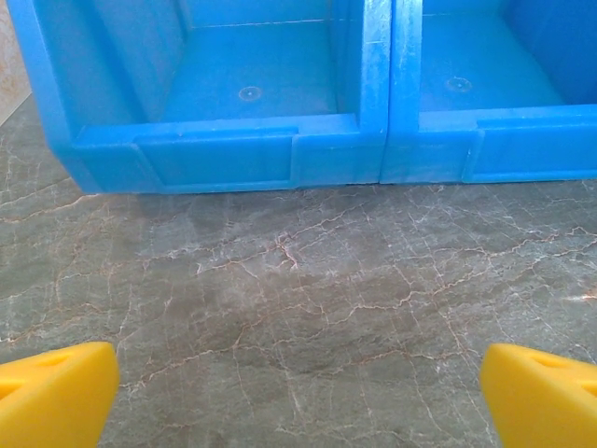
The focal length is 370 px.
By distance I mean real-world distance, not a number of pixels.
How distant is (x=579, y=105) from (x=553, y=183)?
5.9 centimetres

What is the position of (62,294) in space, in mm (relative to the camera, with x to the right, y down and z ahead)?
(-116, 35, 182)

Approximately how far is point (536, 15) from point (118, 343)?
366 mm

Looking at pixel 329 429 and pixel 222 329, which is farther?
pixel 222 329

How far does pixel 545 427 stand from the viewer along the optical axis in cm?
7.2

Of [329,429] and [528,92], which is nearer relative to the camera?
[329,429]

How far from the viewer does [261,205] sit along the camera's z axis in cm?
21.0

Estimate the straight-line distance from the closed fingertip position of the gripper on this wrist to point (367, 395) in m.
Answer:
0.07

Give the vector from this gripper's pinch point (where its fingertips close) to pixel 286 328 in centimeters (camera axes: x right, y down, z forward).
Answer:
(-0.4, 1.2, 7.2)

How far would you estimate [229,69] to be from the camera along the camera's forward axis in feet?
0.96

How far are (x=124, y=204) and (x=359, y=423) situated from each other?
0.17 meters

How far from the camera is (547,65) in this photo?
0.27 meters

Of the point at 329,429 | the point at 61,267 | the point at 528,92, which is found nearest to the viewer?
the point at 329,429

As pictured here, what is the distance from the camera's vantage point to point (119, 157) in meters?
0.16

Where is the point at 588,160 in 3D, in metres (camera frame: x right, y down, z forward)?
(0.142, -0.031, 0.175)

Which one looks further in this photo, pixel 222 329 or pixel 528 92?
pixel 528 92

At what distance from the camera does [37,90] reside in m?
0.15

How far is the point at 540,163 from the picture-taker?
0.18m

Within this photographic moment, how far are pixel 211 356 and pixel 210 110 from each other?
17.3 cm

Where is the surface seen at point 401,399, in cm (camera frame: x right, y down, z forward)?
(4.3, 7.0, 14.5)

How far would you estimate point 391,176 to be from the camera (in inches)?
7.05

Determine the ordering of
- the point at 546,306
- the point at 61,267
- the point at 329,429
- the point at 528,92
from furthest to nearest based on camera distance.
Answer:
the point at 528,92
the point at 61,267
the point at 546,306
the point at 329,429

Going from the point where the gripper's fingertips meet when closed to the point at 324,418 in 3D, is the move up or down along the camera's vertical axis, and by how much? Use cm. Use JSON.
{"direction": "down", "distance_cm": 4.1}

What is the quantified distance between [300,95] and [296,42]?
77 mm

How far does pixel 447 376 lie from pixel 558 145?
0.382 ft

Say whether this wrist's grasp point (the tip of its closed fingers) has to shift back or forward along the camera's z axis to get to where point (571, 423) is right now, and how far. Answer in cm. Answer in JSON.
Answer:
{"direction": "back", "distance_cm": 2.8}

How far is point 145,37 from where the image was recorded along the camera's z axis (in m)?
0.23
